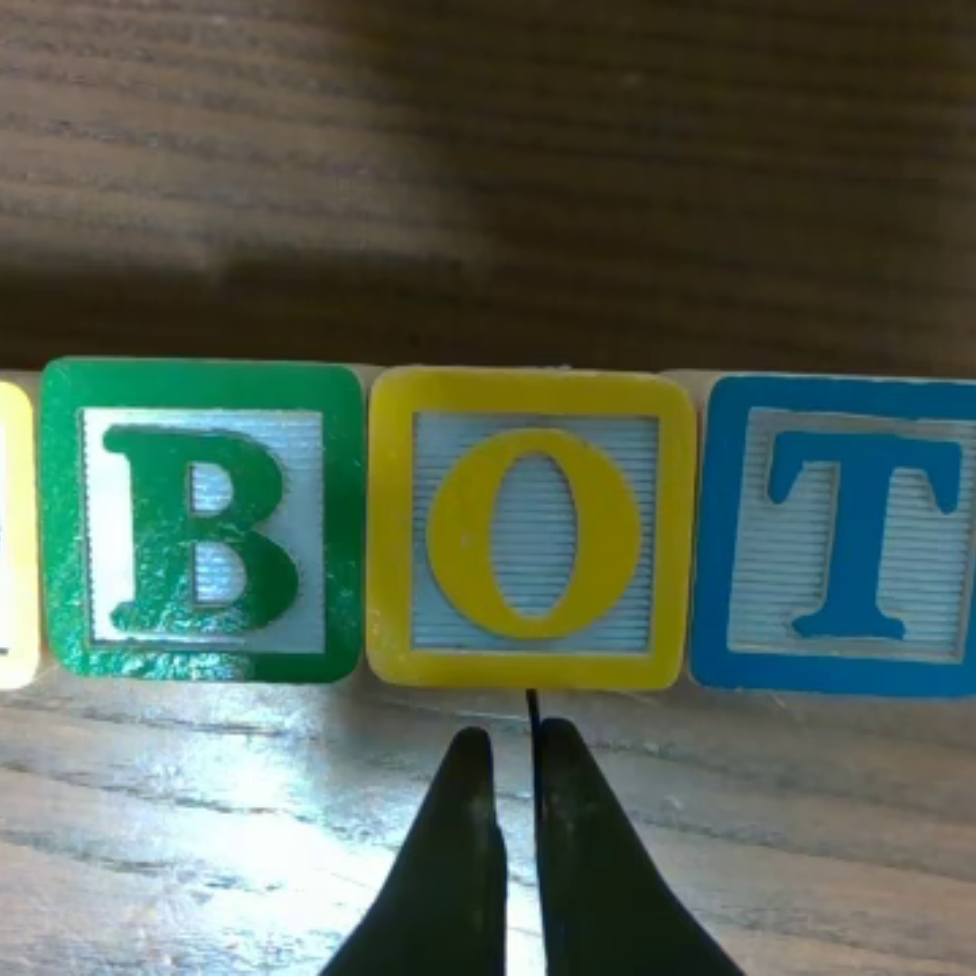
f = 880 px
From the viewpoint of someone standing in front of the camera but facing toward the lens, on which side, left or right, does the block seen at x=532, y=459 sit relative to the green cube seen at x=199, y=451? Left.
Put a dot at the midpoint of the green cube seen at x=199, y=451 and the block seen at x=532, y=459: is the green cube seen at x=199, y=451 to the dot's right or left? Left.
